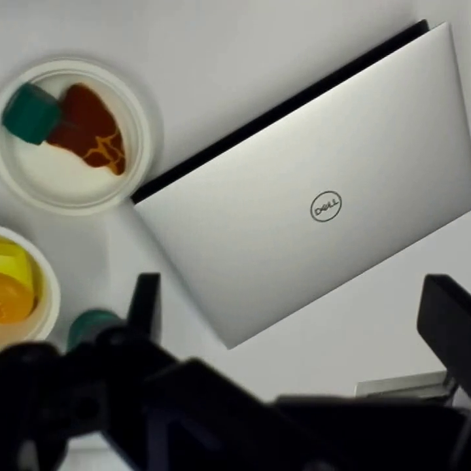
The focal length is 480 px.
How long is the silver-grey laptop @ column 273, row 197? Approximately 0.349 m.
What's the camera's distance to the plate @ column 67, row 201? Approximately 0.483 m.
